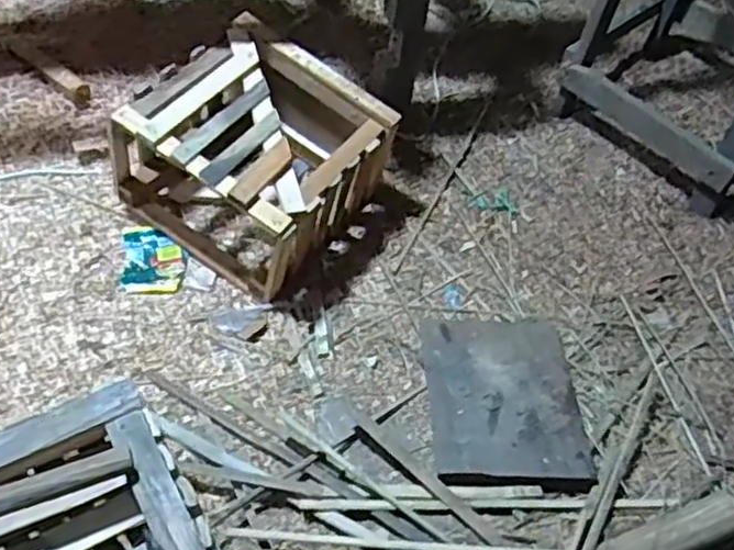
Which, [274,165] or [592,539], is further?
[274,165]

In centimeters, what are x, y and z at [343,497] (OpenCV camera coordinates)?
(-2.9, 27.6, 91.0)

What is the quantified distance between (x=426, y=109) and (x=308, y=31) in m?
0.28

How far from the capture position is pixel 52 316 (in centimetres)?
106.8

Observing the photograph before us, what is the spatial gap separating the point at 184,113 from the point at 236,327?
0.32 meters

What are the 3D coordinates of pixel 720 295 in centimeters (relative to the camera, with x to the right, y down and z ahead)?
(58.7, 3.5, 121.4)

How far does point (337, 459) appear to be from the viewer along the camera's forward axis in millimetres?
935

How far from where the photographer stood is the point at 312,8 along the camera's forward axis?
1.50m

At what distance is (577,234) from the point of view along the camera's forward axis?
1291mm

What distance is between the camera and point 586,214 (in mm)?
1329

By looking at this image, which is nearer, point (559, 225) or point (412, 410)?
point (412, 410)

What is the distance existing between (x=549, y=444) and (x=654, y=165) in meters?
0.70

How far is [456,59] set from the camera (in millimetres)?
1653

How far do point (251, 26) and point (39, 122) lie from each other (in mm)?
402

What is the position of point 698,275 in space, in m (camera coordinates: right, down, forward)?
(0.562, 0.000, 1.240)

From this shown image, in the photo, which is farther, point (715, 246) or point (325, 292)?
point (715, 246)

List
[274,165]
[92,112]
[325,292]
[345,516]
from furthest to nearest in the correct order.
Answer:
[92,112] > [325,292] > [274,165] > [345,516]

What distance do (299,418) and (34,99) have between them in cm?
72.0

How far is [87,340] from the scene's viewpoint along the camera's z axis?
1.05 m

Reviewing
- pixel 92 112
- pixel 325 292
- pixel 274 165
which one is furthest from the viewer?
pixel 92 112

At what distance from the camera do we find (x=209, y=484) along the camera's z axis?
0.93 m

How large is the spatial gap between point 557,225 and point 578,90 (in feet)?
1.05

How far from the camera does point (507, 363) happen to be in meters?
1.04
